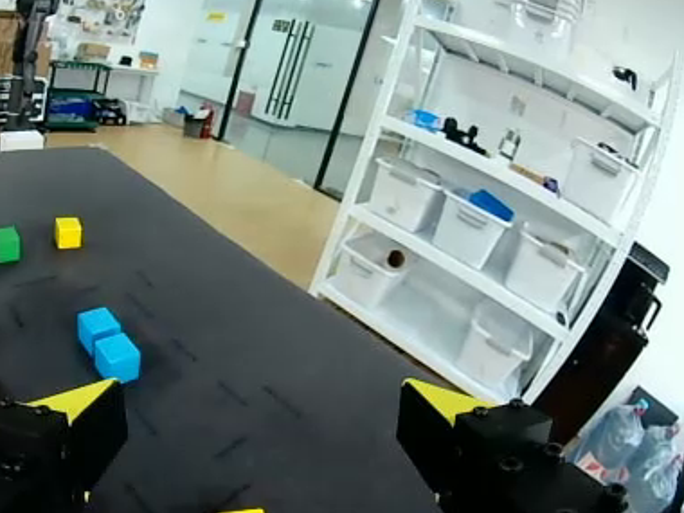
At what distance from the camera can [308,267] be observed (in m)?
2.254

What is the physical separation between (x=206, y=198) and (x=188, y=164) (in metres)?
0.731

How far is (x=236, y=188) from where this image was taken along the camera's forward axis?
2.983 metres

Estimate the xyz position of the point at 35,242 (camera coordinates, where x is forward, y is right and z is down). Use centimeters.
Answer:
(36.5, -38.2, -1.8)

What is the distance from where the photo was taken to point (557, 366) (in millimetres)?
1309

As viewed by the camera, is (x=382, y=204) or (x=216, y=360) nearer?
(x=216, y=360)

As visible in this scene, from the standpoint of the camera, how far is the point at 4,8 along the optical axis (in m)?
1.952

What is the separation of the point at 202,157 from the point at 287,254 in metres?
1.778

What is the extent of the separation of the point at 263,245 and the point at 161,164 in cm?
139.0

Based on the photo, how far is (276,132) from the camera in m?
3.829

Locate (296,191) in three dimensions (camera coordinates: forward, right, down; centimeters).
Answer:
(344.4, -41.4, -59.5)

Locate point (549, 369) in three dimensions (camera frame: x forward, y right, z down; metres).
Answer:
(1.330, 0.858, 0.448)

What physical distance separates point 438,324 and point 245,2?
3.929m

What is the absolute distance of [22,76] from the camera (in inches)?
60.08

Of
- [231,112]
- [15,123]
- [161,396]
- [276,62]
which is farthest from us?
[231,112]

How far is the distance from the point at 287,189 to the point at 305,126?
2.483 feet

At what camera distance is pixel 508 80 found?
160.5 centimetres

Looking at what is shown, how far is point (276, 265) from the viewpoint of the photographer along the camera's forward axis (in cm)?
212.9

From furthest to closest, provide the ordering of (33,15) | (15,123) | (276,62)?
1. (276,62)
2. (15,123)
3. (33,15)

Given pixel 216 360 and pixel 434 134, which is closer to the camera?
pixel 216 360

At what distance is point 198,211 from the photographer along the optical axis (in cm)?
238.2

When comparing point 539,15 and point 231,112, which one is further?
point 231,112

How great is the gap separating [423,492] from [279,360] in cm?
19.6
